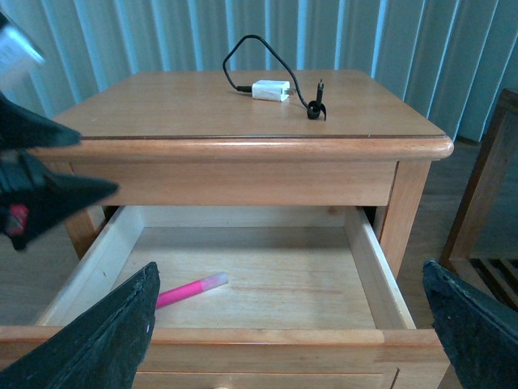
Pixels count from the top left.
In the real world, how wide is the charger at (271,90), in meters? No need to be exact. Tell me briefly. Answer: The charger at (271,90) is approximately 0.03 m in width.
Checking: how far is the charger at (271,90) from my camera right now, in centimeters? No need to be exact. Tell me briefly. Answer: Looking through the camera, the charger at (271,90) is about 46 cm away.
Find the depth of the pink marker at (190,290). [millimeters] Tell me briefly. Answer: The z-distance from the camera to the pink marker at (190,290) is 416 mm.
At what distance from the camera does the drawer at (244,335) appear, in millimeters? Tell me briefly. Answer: The range from the camera to the drawer at (244,335) is 246 mm.
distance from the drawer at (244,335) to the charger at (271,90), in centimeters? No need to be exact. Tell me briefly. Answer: Straight-line distance, the drawer at (244,335) to the charger at (271,90): 34 cm.
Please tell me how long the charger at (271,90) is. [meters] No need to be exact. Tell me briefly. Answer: A ruler laid along the charger at (271,90) would read about 0.05 m.
